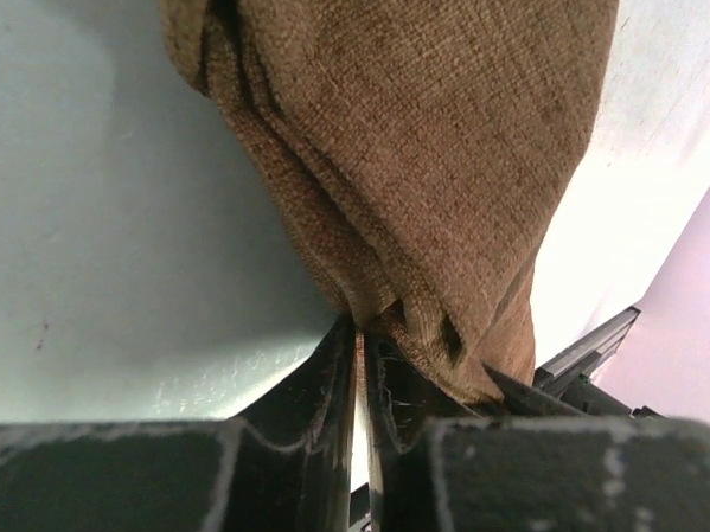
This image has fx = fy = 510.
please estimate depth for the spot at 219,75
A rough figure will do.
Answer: 3 in.
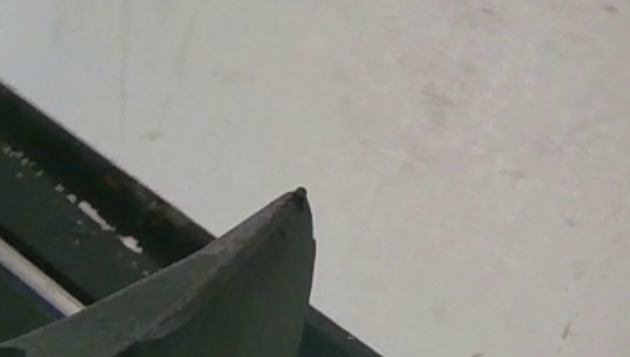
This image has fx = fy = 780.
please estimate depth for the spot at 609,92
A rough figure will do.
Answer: 10 in.
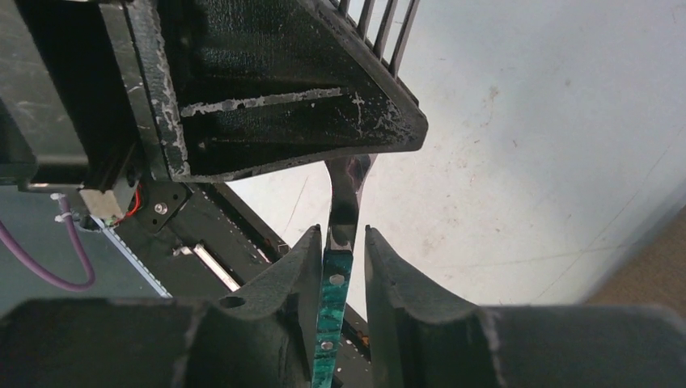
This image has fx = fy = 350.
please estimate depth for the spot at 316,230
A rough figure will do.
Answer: 6 in.
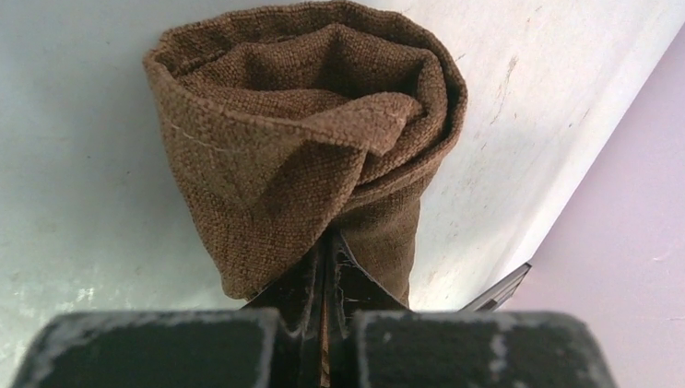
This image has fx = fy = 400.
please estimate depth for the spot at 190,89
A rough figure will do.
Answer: 3 in.
